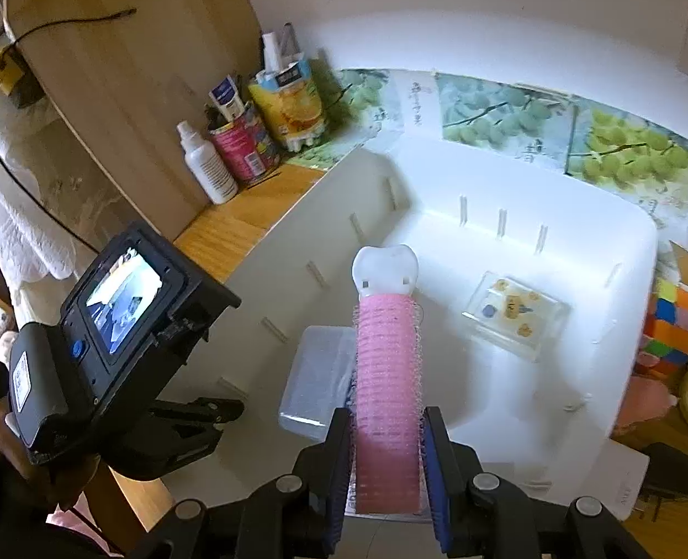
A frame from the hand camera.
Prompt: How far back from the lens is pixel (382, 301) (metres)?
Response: about 0.129 metres

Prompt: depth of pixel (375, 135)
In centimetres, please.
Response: about 45.3 centimetres

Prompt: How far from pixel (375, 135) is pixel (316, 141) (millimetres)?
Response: about 87 millimetres

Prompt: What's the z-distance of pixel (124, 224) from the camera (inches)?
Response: about 18.0 inches

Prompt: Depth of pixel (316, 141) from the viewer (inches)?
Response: about 18.7 inches

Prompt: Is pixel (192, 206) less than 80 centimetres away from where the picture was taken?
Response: yes

